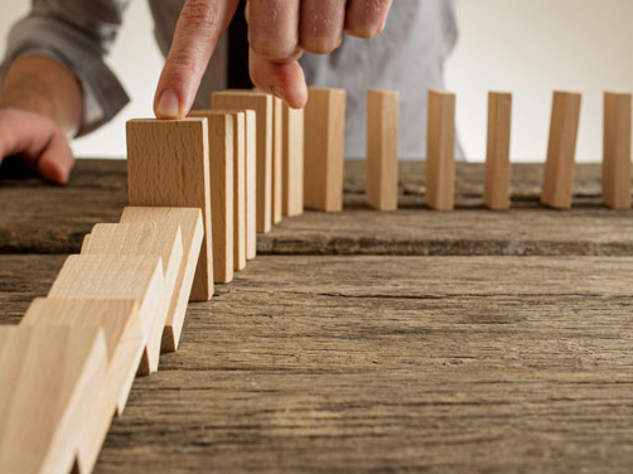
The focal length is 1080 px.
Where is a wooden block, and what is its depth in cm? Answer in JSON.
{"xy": [174, 178], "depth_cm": 43.6}
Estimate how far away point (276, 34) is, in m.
0.459
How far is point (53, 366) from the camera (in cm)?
33.4
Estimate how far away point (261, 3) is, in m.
0.456
